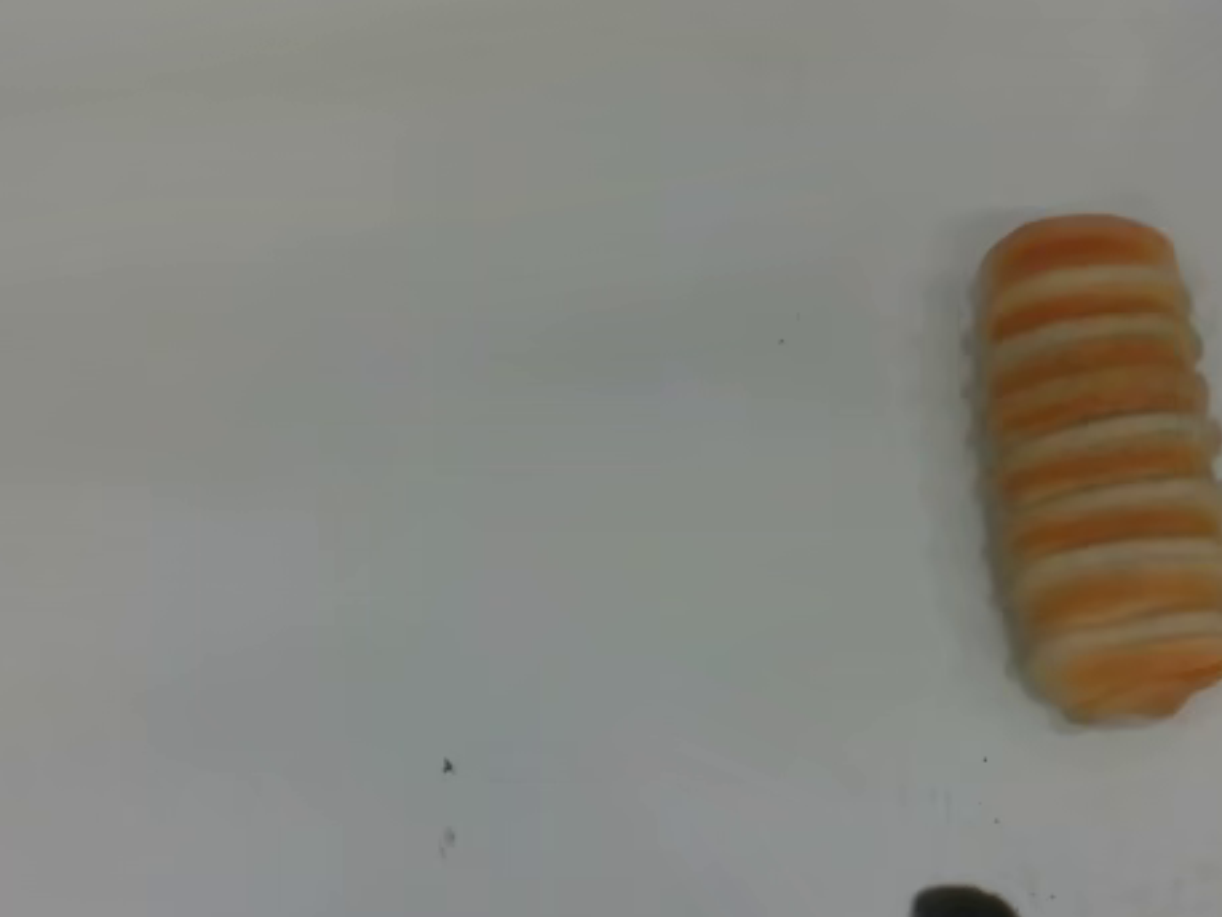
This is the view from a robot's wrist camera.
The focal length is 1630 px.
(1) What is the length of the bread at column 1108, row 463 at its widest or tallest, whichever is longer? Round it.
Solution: 0.15 meters
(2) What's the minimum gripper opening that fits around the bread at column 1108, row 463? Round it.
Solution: 0.06 meters
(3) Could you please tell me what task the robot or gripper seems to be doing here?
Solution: Possibly approaching an item to pick up
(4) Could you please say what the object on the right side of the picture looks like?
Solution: A striped, bread-like pastry
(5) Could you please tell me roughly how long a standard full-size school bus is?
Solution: A full-size school bus is roughly 11 to 14 metres long.
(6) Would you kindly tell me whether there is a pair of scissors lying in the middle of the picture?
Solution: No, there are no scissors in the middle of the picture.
